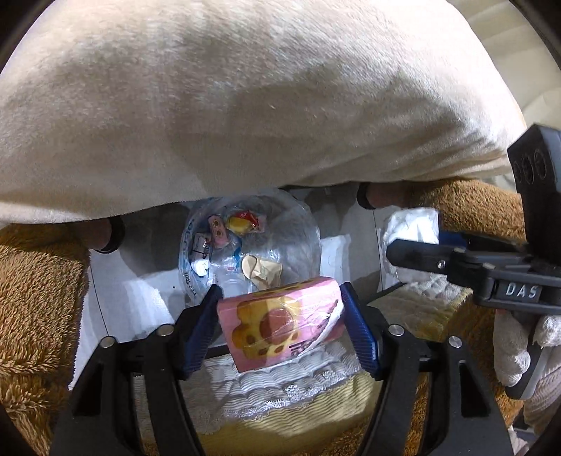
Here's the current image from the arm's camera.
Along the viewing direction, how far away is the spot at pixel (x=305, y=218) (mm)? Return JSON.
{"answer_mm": 382}

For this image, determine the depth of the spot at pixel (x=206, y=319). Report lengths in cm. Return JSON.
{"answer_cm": 9.1}

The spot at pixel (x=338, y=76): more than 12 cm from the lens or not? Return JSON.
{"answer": false}

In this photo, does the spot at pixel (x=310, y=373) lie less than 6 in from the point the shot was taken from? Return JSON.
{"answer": false}

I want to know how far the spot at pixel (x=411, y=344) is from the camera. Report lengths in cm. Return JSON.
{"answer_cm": 6.3}

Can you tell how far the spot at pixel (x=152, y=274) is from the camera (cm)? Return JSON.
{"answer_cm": 41.4}

